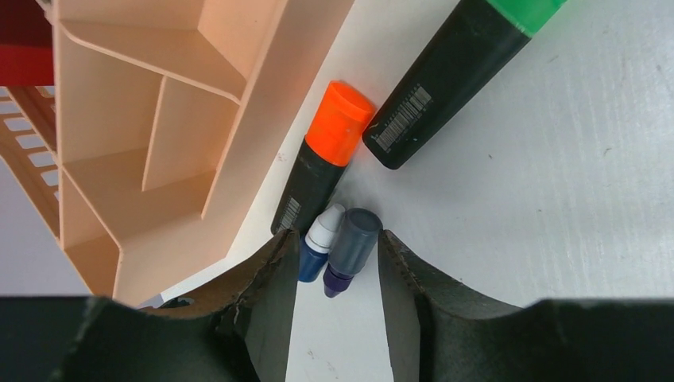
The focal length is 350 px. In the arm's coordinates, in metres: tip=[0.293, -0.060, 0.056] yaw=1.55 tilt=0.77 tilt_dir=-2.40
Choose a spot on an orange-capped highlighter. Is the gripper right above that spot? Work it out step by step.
Orange-capped highlighter: pixel (322, 159)
Spot straight below the gripper: (366, 218)
Error right in the picture: about -0.024 m
Error up in the picture: about 0.027 m
Picture right, in the arm's axes = (cos(yaw), sin(yaw)) = (cos(1.55), sin(1.55)) = (0.021, 1.000)
Picture up, in the arm's axes = (-sin(yaw), cos(yaw)) = (-1.000, 0.021)
Move = error right * picture right + error up * picture up = -0.024 * (0.021, 1.000) + 0.027 * (-1.000, 0.021) = (-0.028, -0.023) m
New position = tip + move = (0.293, -0.060) + (-0.028, -0.023) = (0.265, -0.083) m
Distance to move = sqrt((-0.028)^2 + (-0.023)^2) = 0.036 m
Lined up (within 0.02 m)? 0.036 >= 0.02, so no
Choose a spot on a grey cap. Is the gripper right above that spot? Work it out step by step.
Grey cap: pixel (350, 247)
Spot straight below the gripper: (366, 218)
Error right in the picture: about -0.006 m
Error up in the picture: about -0.015 m
Picture right, in the arm's axes = (cos(yaw), sin(yaw)) = (cos(1.55), sin(1.55)) = (0.021, 1.000)
Picture up, in the arm's axes = (-sin(yaw), cos(yaw)) = (-1.000, 0.021)
Move = error right * picture right + error up * picture up = -0.006 * (0.021, 1.000) + (-0.015) * (-1.000, 0.021) = (0.015, -0.006) m
New position = tip + move = (0.293, -0.060) + (0.015, -0.006) = (0.308, -0.066) m
Distance to move = sqrt(0.015^2 + (-0.006)^2) = 0.016 m
Lined up (within 0.02 m)? 0.016 < 0.02, so yes
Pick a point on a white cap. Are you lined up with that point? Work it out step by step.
White cap: pixel (318, 243)
Spot straight below the gripper: (366, 218)
Error right in the picture: about -0.027 m
Error up in the picture: about -0.020 m
Picture right, in the arm's axes = (cos(yaw), sin(yaw)) = (cos(1.55), sin(1.55)) = (0.021, 1.000)
Picture up, in the arm's axes = (-sin(yaw), cos(yaw)) = (-1.000, 0.021)
Move = error right * picture right + error up * picture up = -0.027 * (0.021, 1.000) + (-0.020) * (-1.000, 0.021) = (0.019, -0.027) m
New position = tip + move = (0.293, -0.060) + (0.019, -0.027) = (0.312, -0.087) m
Distance to move = sqrt(0.019^2 + (-0.027)^2) = 0.033 m
Lined up (within 0.02 m)? 0.033 >= 0.02, so no
